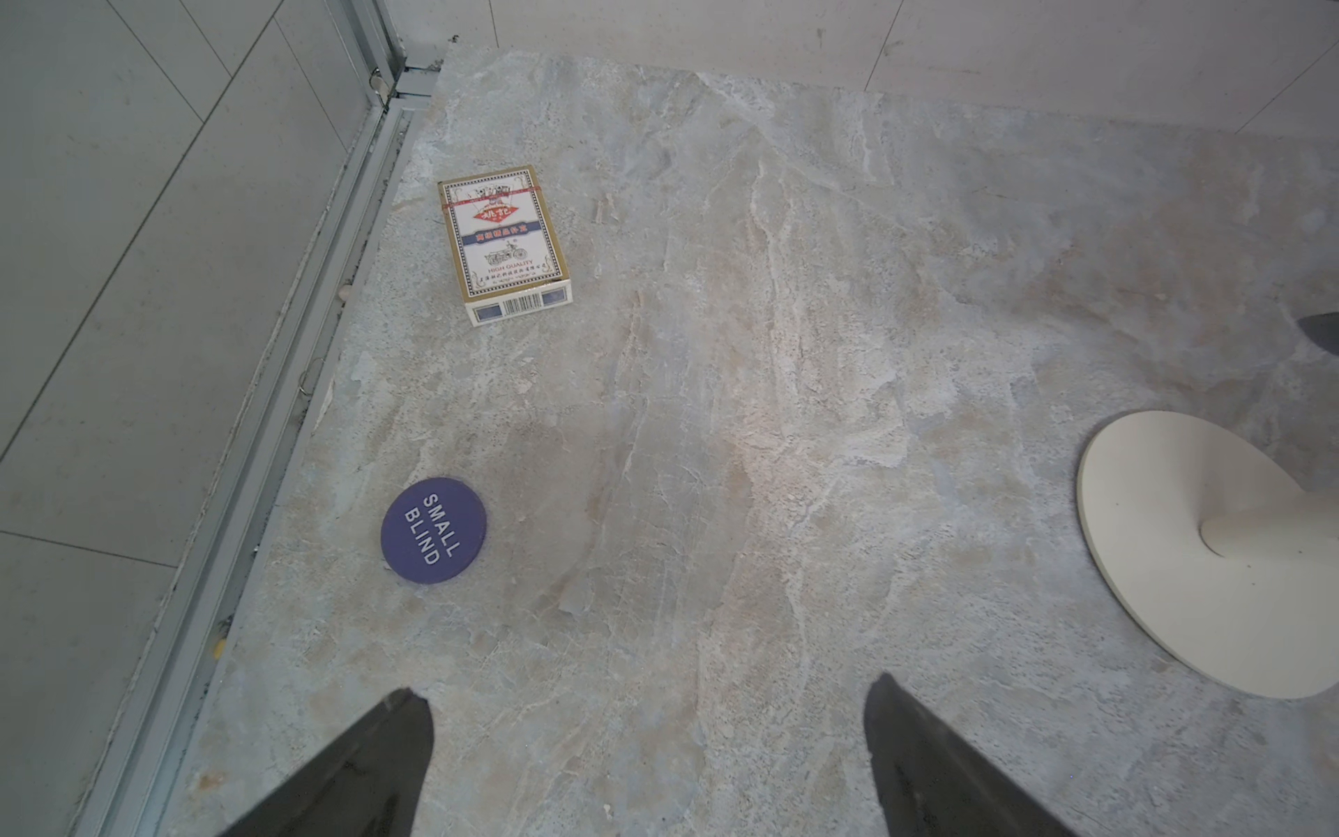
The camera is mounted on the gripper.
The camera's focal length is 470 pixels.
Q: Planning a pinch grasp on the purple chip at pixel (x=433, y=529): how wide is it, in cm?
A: I'd put it at 4.7 cm.
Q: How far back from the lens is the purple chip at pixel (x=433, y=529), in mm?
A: Roughly 219 mm.
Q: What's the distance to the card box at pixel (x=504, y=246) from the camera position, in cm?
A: Around 26.5 cm.
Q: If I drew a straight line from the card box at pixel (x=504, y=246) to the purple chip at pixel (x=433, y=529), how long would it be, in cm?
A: Roughly 15.0 cm.
